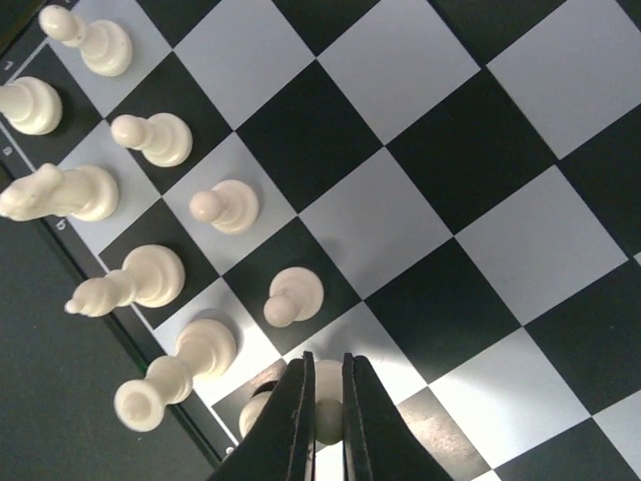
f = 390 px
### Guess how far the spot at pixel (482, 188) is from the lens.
The camera sees the spot at pixel (482, 188) at a depth of 105 mm.

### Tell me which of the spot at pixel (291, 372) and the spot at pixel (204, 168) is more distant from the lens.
Seen from the camera, of the spot at pixel (291, 372) and the spot at pixel (204, 168) the further one is the spot at pixel (204, 168).

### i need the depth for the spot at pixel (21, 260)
Judging by eye, the spot at pixel (21, 260) is 155 mm from the camera.

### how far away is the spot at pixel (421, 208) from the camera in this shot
Judging by eye, the spot at pixel (421, 208) is 109 mm from the camera.

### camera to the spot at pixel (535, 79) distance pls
Along the camera's viewing axis, the spot at pixel (535, 79) is 100 mm out.

